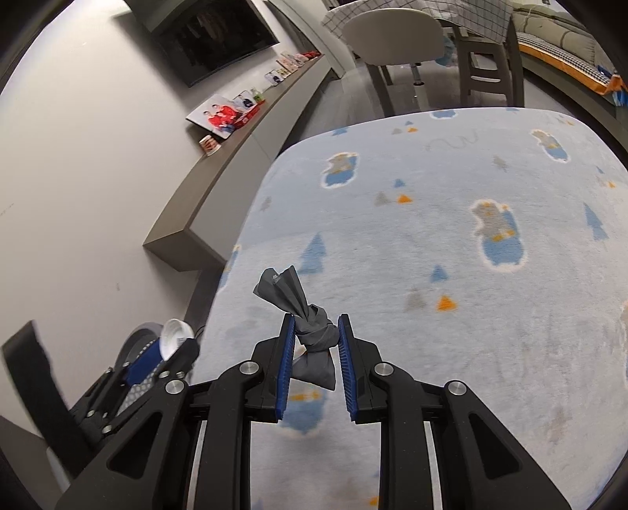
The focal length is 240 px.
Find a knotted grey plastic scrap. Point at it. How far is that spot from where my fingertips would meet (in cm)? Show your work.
Where the fingertips would meet: pixel (317, 334), depth ≈ 12.9 cm
Knotted grey plastic scrap: pixel (317, 333), depth ≈ 11.2 cm
Ahead = object depth - fingertip depth = 11.2 - 12.9 = -1.7 cm
Right of the fingertips ≈ 0.0 cm
Down from the fingertips ≈ -0.5 cm
Total distance = sqrt(ahead^2 + right^2 + down^2) = sqrt((-1.7)^2 + 0.0^2 + (-0.5)^2) = 1.8 cm
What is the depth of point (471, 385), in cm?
13.8
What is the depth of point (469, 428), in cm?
4.6
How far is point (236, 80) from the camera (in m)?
1.164
